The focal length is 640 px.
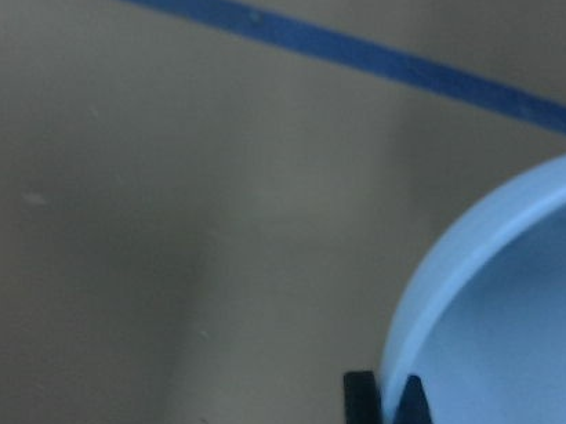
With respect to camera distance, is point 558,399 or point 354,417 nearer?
point 354,417

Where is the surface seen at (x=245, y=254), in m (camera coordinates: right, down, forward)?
(-0.013, 0.015, 0.228)

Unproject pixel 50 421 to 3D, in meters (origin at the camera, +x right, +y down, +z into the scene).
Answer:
(-0.085, 0.077, 0.239)

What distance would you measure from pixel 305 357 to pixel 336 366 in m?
0.013

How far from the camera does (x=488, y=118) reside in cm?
22.3

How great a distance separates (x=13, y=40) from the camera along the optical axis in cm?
20.1

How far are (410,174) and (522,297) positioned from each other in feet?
0.199

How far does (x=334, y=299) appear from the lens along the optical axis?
236 millimetres

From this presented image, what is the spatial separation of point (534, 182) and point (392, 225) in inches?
2.86

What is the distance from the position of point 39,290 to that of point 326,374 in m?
0.109

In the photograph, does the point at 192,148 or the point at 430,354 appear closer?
the point at 430,354

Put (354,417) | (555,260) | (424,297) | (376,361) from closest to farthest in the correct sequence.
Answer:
(354,417), (424,297), (555,260), (376,361)

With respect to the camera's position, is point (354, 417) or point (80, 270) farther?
point (80, 270)

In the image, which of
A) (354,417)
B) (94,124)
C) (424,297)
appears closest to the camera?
(354,417)

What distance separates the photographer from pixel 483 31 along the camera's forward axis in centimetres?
21.4

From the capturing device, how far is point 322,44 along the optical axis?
0.693 feet

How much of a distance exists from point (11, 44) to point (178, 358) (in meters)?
0.121

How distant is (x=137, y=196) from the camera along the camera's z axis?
0.717 ft

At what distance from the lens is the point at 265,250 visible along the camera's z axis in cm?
22.8

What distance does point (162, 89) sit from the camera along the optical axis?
20.9 centimetres

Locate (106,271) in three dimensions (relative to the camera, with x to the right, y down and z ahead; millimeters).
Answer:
(-61, 21, 225)

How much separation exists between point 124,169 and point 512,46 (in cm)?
13.8

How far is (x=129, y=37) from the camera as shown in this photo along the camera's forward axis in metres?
0.204
